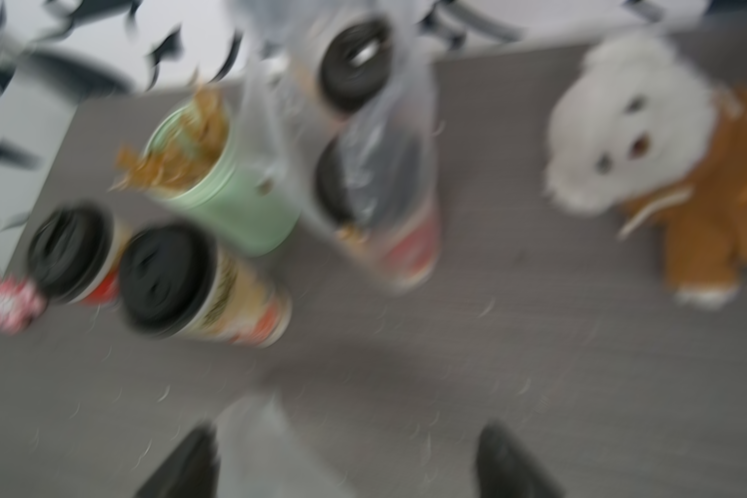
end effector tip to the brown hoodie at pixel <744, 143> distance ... 36.4 centimetres.
